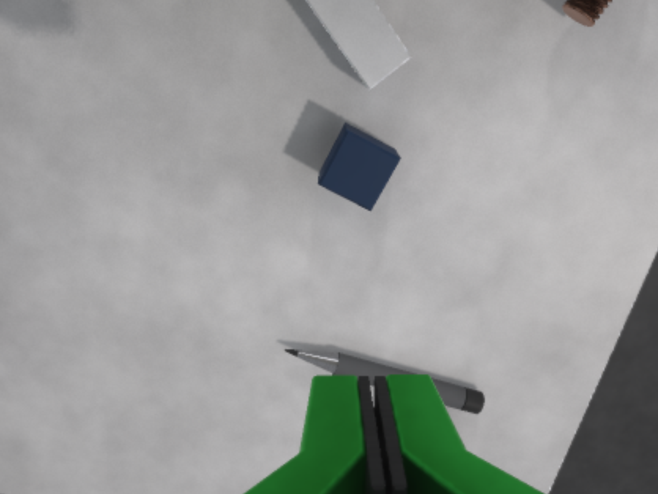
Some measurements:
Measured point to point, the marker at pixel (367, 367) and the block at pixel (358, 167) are 12 cm apart.
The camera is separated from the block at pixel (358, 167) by 27 cm.
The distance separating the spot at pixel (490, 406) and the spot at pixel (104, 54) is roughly 29 cm.
